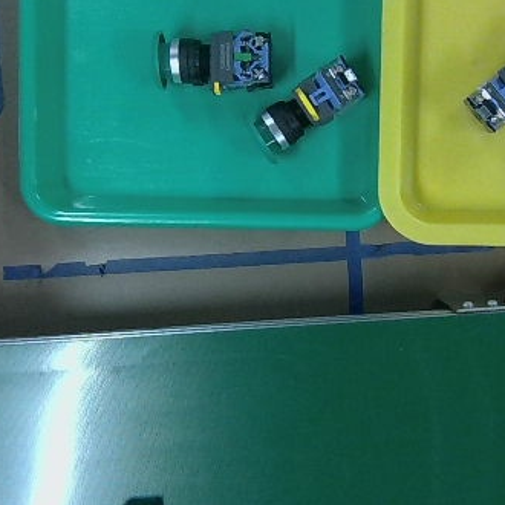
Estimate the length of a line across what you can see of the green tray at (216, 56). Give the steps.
True span ~ 23.9 cm
Opposite edges: (20, 55), (378, 57)
Span in pixels = sqrt((378 - 20)**2 + (57 - 55)**2) = 358 px
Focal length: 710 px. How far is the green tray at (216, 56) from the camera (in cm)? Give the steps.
Depth = focal length * true span / span in pixels = 710 * 23.9 / 358 = 47.4 cm
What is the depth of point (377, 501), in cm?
43.7
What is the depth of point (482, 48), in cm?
48.7
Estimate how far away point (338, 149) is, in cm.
49.3
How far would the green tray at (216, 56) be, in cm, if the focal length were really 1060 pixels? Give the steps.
Depth = focal length * true span / span in pixels = 1060 * 23.9 / 358 = 70.8 cm
